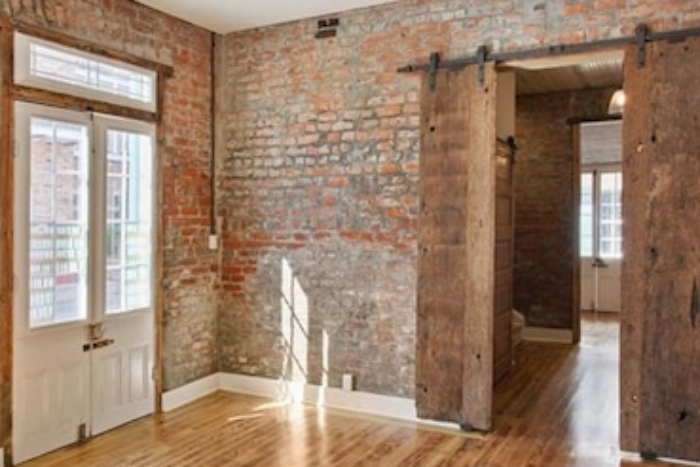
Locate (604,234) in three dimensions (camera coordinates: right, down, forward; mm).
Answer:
(4095, 9, 9786)

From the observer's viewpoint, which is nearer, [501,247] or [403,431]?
[403,431]

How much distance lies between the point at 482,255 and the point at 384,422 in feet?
4.93

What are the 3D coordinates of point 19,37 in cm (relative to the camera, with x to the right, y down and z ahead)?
(-213, -127, 389)

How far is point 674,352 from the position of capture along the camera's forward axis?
3844 mm

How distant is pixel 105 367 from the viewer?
450 centimetres

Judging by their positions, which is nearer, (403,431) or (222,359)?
(403,431)

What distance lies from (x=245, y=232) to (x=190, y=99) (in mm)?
1270

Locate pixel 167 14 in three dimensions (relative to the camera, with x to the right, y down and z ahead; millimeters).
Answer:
(-1528, -1840, 5051)

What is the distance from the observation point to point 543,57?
4272 millimetres

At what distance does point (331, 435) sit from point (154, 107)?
294 cm

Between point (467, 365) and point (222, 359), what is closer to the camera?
point (467, 365)

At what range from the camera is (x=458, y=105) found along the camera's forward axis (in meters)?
4.50

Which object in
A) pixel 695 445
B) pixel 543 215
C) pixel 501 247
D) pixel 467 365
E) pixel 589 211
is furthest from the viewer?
pixel 589 211

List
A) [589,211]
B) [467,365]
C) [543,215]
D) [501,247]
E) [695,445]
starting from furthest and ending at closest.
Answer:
[589,211] → [543,215] → [501,247] → [467,365] → [695,445]

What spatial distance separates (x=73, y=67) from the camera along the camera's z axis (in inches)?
167

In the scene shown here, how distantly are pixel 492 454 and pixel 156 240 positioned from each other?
9.98 feet

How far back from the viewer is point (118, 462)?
156 inches

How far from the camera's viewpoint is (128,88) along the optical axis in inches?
185

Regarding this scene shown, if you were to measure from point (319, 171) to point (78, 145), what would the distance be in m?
1.88

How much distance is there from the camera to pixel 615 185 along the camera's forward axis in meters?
9.64

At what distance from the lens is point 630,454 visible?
3.97 metres

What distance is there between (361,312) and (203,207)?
1751mm
